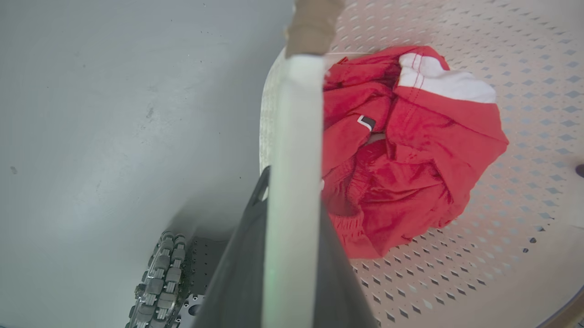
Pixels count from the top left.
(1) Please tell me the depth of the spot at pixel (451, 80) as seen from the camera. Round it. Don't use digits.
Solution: seven inches
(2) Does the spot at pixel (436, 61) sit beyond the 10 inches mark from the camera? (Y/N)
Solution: N
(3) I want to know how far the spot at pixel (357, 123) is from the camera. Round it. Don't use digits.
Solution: eight inches
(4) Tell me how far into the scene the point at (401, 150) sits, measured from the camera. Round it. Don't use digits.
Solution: eight inches
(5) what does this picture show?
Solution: a wrist or gripper camera view looking down at crumpled red and white fabric in a white basket full of small holes.
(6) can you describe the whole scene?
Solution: a crumpled red cloth item with a white section sits in a white perforated basket on a plain grey surface. a blurry pale strip with a brownish tip and dark parts beside it runs up the middle, close to the camera. at the lower left there's a metal link band or chain next to a dark panel with small holes.
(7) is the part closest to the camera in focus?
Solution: no, it's pretty blurry
